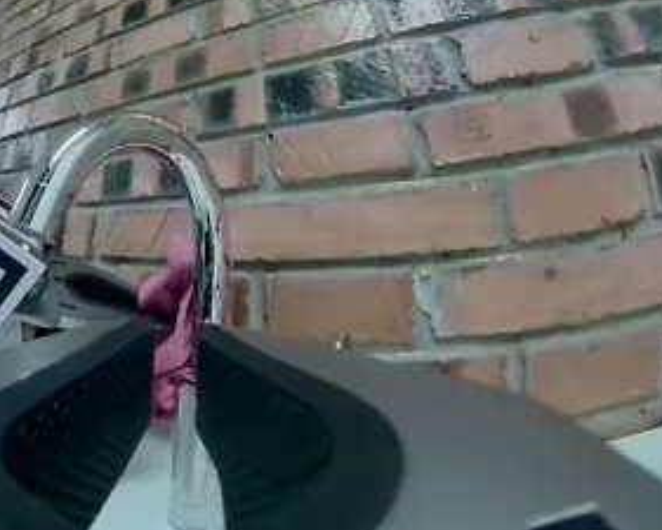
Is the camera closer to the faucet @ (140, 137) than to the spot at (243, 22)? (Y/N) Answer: Y.
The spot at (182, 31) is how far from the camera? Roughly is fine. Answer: Approximately 32 centimetres.
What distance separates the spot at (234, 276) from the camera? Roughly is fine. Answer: Approximately 30 centimetres.
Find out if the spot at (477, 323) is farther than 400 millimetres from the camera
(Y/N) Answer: N.
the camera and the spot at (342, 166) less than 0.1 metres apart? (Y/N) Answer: N.
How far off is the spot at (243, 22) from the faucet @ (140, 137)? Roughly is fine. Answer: Approximately 25 centimetres.
